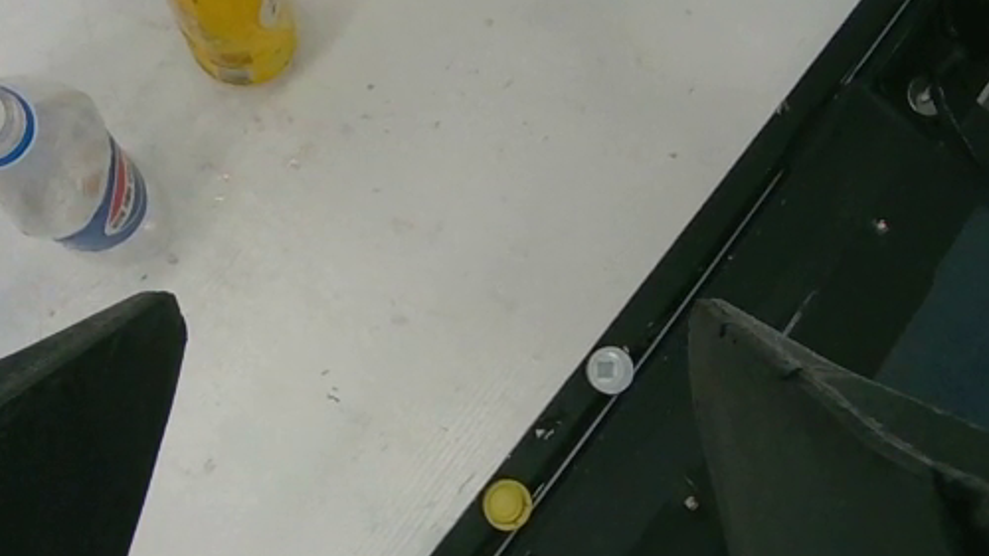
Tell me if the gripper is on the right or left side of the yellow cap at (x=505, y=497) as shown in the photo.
Left.
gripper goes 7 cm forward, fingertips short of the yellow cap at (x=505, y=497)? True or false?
True.
